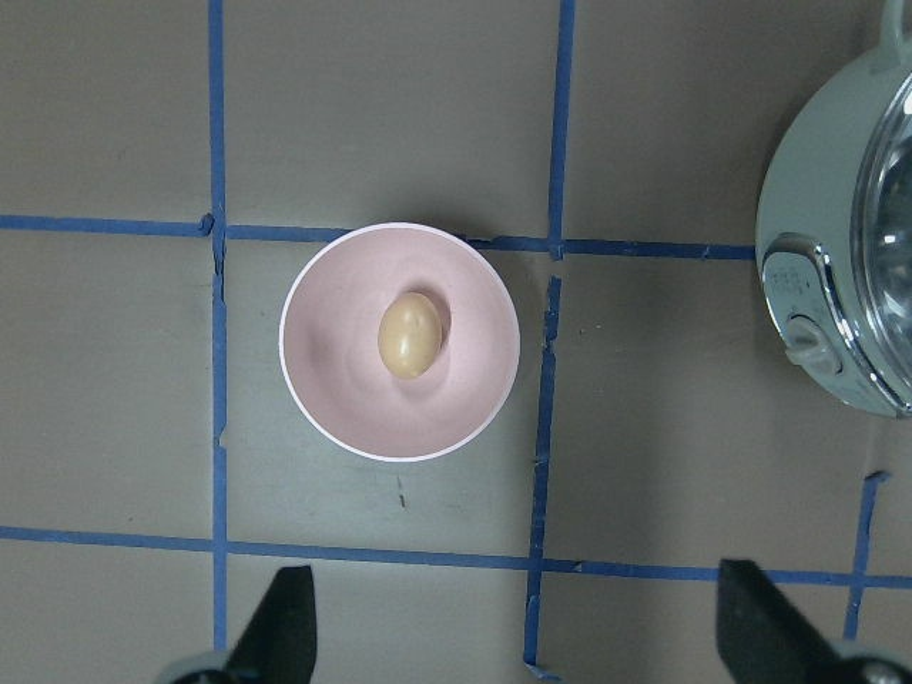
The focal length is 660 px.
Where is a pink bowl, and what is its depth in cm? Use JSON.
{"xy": [375, 413], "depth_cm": 45.6}
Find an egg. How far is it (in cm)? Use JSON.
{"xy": [409, 335], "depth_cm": 43.6}
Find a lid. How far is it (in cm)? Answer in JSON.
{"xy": [881, 221], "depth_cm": 32.4}
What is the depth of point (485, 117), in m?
0.451
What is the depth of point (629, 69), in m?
0.443
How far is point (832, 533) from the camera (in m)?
0.485
